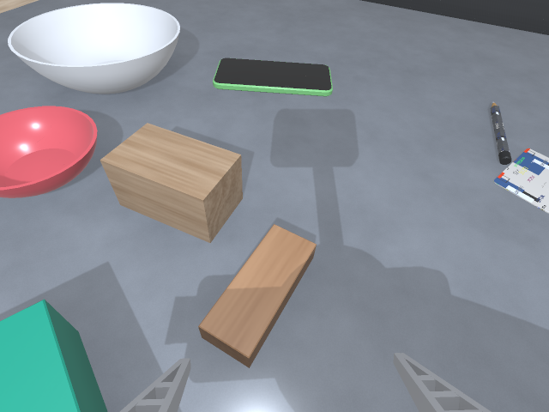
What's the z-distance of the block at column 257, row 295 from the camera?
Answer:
Its depth is about 21.1 cm.
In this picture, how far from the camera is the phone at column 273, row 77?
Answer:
It's 42.5 cm away.
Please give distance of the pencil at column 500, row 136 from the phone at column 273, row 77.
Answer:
Just about 27.2 cm.
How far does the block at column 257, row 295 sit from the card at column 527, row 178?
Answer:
Close to 30.0 cm.
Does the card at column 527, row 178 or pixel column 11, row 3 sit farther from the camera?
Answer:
Pixel column 11, row 3.
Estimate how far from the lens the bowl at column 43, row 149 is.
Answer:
31.8 cm from the camera.
